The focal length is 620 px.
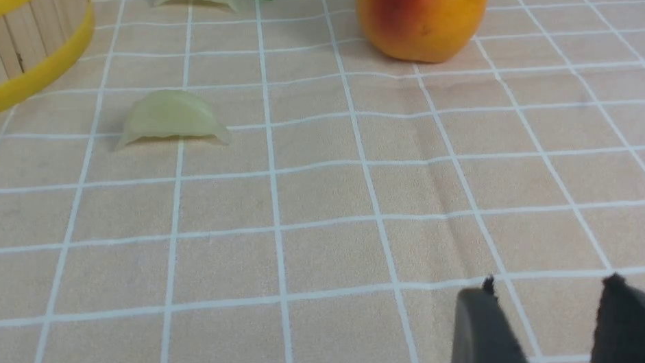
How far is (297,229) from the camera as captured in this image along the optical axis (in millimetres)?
290

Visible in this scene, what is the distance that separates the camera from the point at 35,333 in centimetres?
24.8

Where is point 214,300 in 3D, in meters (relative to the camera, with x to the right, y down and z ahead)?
(-0.045, 0.050, 0.261)

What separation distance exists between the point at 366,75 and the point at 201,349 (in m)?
0.207

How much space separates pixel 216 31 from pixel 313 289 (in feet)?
0.738

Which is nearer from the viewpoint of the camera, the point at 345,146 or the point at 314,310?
the point at 314,310

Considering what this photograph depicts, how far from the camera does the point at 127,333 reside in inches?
9.80

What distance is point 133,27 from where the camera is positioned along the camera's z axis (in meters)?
0.425

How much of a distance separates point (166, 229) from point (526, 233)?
16.7 centimetres

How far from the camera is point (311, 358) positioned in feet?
0.795

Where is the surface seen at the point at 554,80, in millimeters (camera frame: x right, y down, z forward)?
(139, -60, 380)

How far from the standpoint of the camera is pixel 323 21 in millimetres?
431

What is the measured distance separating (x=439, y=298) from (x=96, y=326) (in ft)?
0.466

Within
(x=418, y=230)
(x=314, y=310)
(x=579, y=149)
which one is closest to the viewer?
(x=314, y=310)

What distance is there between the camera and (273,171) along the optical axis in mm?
319

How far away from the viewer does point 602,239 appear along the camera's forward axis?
288 millimetres

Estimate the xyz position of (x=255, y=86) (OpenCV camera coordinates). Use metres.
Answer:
(-0.041, -0.057, 0.375)

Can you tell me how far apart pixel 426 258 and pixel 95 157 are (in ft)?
0.587

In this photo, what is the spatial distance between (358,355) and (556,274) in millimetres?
97

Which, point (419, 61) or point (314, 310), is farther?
point (419, 61)

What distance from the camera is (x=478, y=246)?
0.285 m

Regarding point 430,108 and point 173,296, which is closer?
point 173,296

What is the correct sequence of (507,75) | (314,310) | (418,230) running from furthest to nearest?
(507,75)
(418,230)
(314,310)
